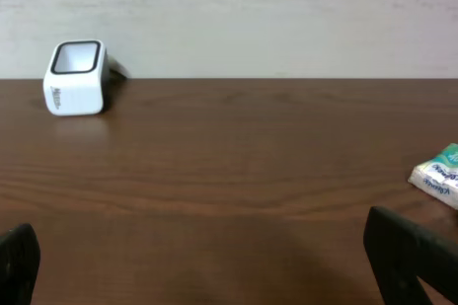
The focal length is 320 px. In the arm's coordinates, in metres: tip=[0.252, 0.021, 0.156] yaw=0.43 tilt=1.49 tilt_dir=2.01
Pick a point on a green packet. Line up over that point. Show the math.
Green packet: at (444, 177)
Going straight down, the gripper lands: below the picture
Error right in the picture ≈ 0.248 m
Error up in the picture ≈ 0.190 m
Picture right, in the arm's axes = (cos(yaw), sin(yaw)) = (cos(0.43), sin(0.43)) = (0.909, 0.417)
Picture up, in the arm's axes = (-sin(yaw), cos(yaw)) = (-0.417, 0.909)
Move = error right · picture right + error up · picture up = 0.248 · (0.909, 0.417) + 0.190 · (-0.417, 0.909) = (0.146, 0.276) m
New position = tip + move = (0.252, 0.021) + (0.146, 0.276) = (0.398, 0.297) m
Length of the move = √(0.146² + 0.276²) = 0.312 m
Lined up already (within 0.02 m)? 0.312 ≥ 0.02, so no
